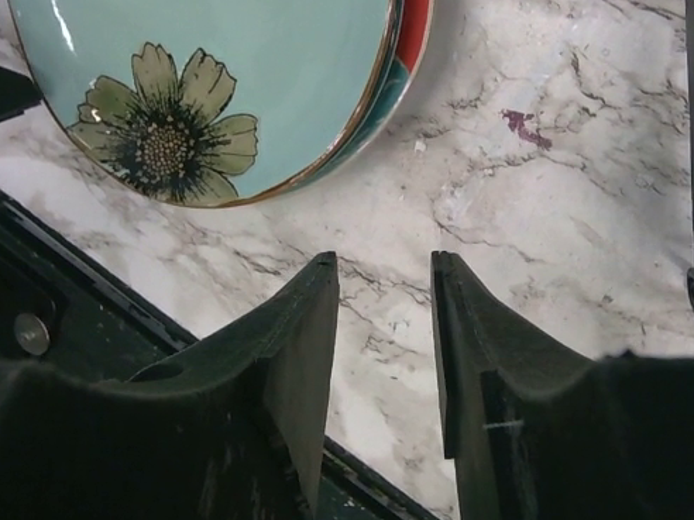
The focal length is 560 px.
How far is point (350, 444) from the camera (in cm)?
31.4
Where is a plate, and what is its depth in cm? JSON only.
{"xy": [202, 9], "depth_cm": 25.6}
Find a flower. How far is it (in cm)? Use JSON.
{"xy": [155, 133], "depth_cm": 27.1}
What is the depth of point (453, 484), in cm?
29.9
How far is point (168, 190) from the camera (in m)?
0.264
